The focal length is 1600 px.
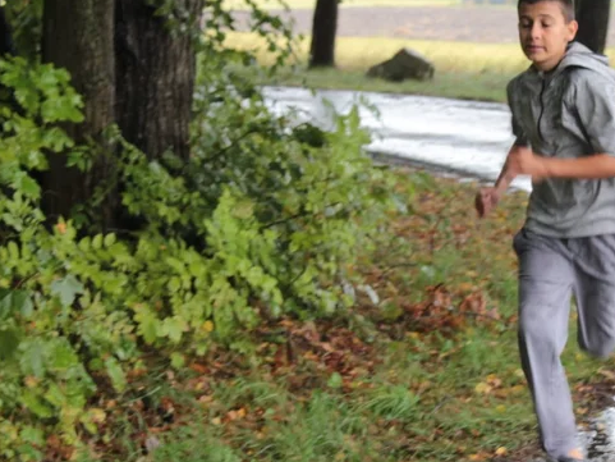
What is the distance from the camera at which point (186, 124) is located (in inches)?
354

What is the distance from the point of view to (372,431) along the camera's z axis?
6984 millimetres

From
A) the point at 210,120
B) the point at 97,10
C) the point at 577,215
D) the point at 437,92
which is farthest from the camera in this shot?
the point at 437,92

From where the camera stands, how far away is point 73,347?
6.96 metres

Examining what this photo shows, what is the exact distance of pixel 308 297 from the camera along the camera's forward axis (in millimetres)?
8414

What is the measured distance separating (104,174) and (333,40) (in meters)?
25.3

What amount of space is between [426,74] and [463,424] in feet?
86.1

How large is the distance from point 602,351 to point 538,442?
613 mm

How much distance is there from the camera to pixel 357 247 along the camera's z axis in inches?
343

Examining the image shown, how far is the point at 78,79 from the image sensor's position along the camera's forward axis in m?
7.93

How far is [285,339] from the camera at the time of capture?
26.4ft

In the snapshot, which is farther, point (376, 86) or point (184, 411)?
point (376, 86)

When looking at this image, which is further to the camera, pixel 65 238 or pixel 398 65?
pixel 398 65

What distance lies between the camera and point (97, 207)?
824 centimetres

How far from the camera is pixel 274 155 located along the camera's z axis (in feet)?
29.3

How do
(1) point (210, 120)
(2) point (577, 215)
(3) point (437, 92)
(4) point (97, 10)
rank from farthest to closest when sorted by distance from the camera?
(3) point (437, 92) > (1) point (210, 120) > (4) point (97, 10) > (2) point (577, 215)

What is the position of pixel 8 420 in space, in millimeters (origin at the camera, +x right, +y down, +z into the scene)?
(-1130, 717, 6158)

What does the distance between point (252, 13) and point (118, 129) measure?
1925 mm

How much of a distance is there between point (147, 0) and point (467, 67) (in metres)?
30.5

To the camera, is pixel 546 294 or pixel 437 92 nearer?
pixel 546 294

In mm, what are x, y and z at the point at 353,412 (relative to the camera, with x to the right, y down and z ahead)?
(205, 806, 7111)

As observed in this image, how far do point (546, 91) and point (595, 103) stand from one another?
231 mm

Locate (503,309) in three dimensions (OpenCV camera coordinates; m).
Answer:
(1.15, 0.46, 9.40)
